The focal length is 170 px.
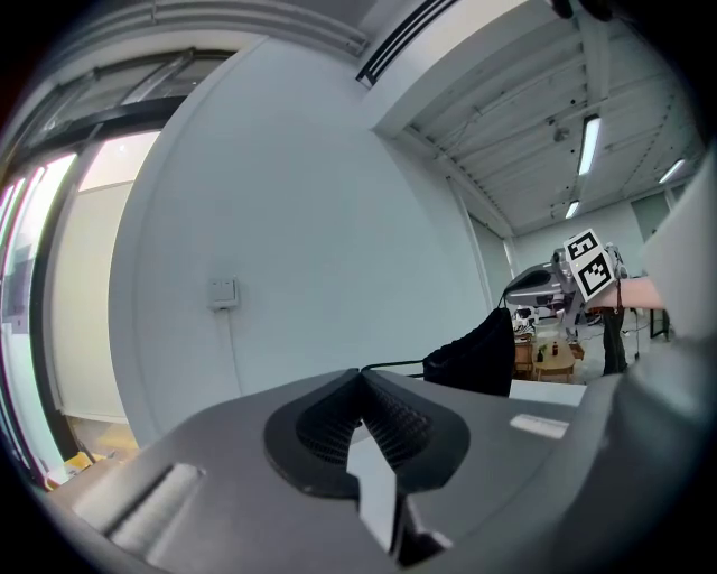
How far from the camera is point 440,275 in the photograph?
1014mm

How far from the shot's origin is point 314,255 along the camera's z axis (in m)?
0.586

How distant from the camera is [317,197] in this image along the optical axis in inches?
25.12

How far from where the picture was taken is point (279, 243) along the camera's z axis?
0.527 meters

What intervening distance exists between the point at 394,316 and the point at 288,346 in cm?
45.4

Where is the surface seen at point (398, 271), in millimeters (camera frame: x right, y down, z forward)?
(195, -68, 798)

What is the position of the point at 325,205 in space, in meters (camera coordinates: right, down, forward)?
(-0.134, -0.332, 0.651)

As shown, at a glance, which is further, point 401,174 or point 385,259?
point 401,174

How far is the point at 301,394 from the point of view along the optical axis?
70 mm

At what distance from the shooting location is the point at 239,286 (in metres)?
0.439

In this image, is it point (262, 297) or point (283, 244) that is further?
point (283, 244)

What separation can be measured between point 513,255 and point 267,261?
5672 millimetres

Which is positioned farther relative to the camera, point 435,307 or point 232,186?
point 435,307

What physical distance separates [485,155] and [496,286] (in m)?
2.071

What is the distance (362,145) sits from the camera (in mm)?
886

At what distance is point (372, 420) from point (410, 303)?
75.5 cm

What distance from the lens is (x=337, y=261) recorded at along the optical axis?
0.631 meters
